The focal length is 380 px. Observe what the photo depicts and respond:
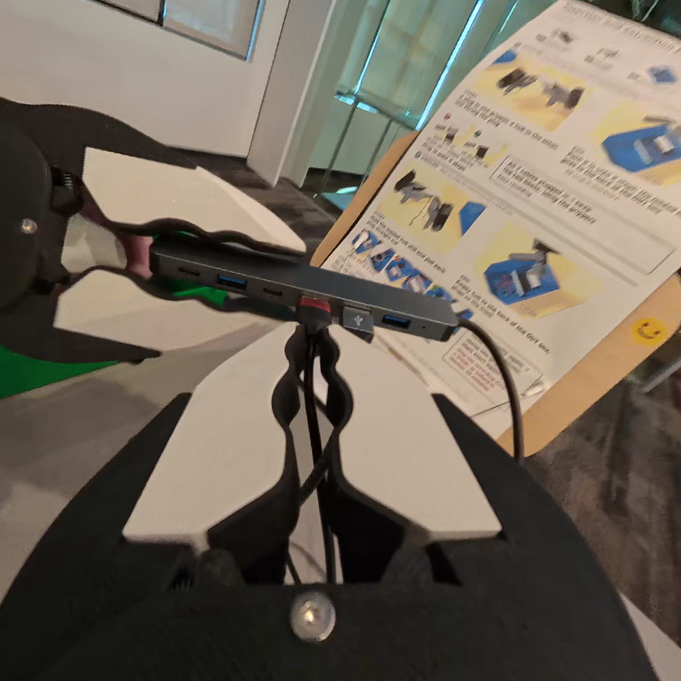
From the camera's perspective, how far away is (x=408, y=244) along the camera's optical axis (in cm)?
44.8

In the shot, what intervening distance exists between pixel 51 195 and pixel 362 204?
0.382 metres

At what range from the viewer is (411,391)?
0.098 metres

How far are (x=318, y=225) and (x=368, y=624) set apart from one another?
126.82 inches

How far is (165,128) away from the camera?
2801mm

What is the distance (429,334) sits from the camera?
0.564 feet

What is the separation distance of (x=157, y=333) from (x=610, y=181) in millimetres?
418

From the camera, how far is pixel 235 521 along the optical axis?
64 millimetres

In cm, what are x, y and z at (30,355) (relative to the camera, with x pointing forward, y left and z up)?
(14.0, 12.0, -0.6)

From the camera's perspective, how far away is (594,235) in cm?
37.2

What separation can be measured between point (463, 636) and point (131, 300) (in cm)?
15.0

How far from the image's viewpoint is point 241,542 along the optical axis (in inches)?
2.61

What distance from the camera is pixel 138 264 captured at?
0.187 metres

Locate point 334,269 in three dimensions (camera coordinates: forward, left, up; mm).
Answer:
(479, 9, 88)

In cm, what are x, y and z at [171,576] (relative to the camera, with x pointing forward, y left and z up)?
(5.6, 2.6, -3.6)

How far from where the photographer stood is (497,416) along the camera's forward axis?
398 mm

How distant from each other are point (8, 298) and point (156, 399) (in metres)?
0.313
